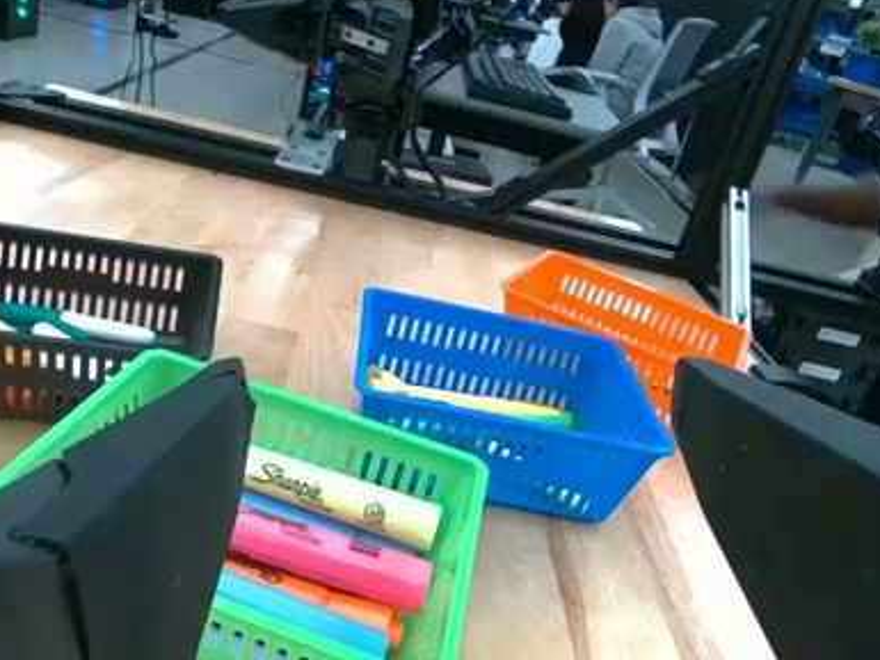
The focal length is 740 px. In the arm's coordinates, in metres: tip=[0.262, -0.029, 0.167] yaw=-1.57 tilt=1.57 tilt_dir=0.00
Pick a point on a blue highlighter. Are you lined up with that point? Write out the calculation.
Blue highlighter: at (332, 626)
Going straight down, the gripper lands: below the picture
Offset right in the picture ≈ 0.007 m
Offset up in the picture ≈ 0.099 m
Picture right, in the arm's axes = (cos(yaw), sin(yaw)) = (cos(-1.57), sin(-1.57)) = (0.001, -1.000)
Picture up, in the arm's axes = (-sin(yaw), cos(yaw)) = (1.000, 0.001)
Move = offset right × picture right + offset up × picture up = 0.007 × (0.001, -1.000) + 0.099 × (1.000, 0.001) = (0.099, -0.007) m
Target = tip + move = (0.262, -0.029) + (0.099, -0.007) = (0.361, -0.036) m
Distance to move = √(0.099² + (-0.007)²) = 0.099 m
Lined up (within 0.02 m)? 0.099 ≥ 0.02, so no
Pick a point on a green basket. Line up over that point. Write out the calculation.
Green basket: at (307, 430)
Going straight down, the gripper lands: below the picture
Offset right in the picture ≈ -0.015 m
Offset up in the picture ≈ 0.181 m
Picture right, in the arm's axes = (cos(yaw), sin(yaw)) = (cos(-1.57), sin(-1.57)) = (0.001, -1.000)
Picture up, in the arm's axes = (-sin(yaw), cos(yaw)) = (1.000, 0.001)
Move = offset right × picture right + offset up × picture up = -0.015 × (0.001, -1.000) + 0.181 × (1.000, 0.001) = (0.181, 0.015) m
Target = tip + move = (0.262, -0.029) + (0.181, 0.015) = (0.443, -0.014) m
Distance to move = √(0.181² + 0.015²) = 0.182 m
Lined up already (within 0.02 m)? 0.182 ≥ 0.02, so no
